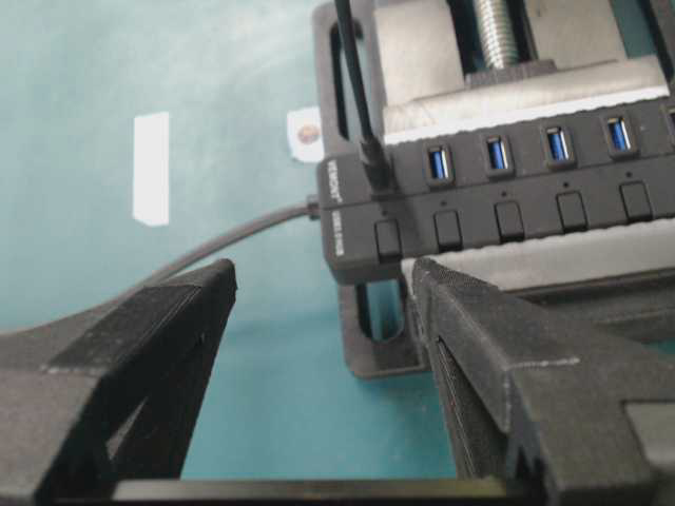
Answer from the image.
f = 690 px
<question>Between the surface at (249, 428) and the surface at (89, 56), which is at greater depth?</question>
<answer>The surface at (89, 56), it's more distant.</answer>
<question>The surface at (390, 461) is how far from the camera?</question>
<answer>Close to 26.6 cm.</answer>
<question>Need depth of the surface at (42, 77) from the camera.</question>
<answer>Roughly 37.3 cm from the viewpoint.</answer>
